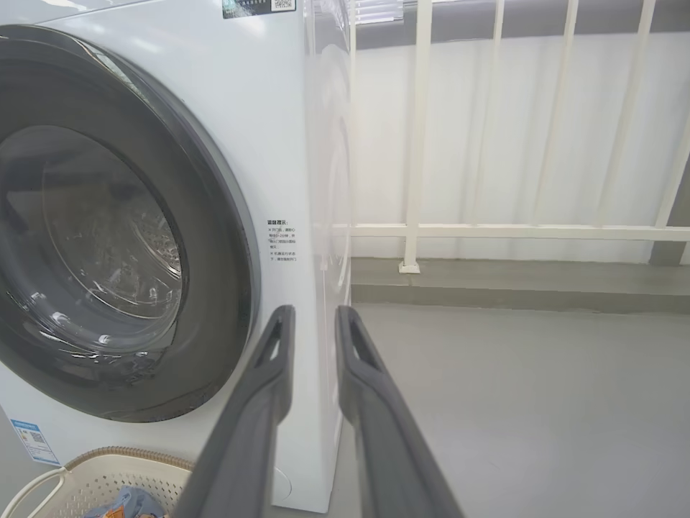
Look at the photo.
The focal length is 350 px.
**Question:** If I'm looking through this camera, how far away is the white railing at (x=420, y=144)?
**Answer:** 4.1 feet.

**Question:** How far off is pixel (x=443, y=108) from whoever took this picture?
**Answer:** 4.2 feet.

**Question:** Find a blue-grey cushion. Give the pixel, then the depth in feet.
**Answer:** No blue-grey cushion in view.

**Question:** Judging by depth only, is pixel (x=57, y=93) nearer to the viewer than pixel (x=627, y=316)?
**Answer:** Yep.

